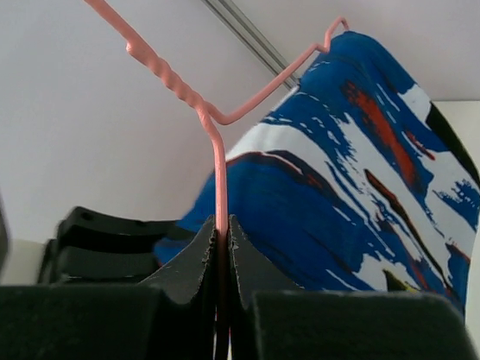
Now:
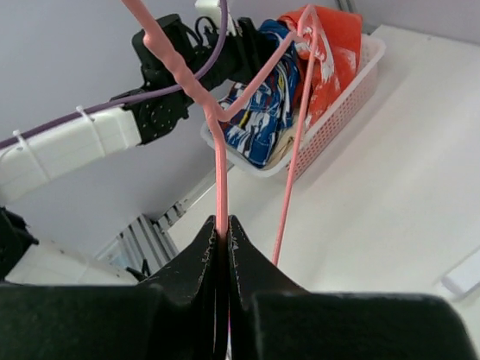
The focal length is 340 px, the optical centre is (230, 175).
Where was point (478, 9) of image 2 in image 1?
[439, 73]
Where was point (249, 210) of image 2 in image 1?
hidden
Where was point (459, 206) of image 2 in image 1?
out of view
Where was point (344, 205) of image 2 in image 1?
hidden
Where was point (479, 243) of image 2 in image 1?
out of view
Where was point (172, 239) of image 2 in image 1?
out of view
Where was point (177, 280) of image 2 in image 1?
on the gripper
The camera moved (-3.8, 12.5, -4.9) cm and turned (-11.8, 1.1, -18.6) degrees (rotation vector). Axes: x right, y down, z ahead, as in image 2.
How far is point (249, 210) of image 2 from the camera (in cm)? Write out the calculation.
Match in image 1: hidden, so can't triangulate
Depth by eye: about 70.0 cm
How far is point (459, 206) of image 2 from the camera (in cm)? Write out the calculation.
Match in image 1: out of view, so can't triangulate
Depth by eye: about 49.8 cm
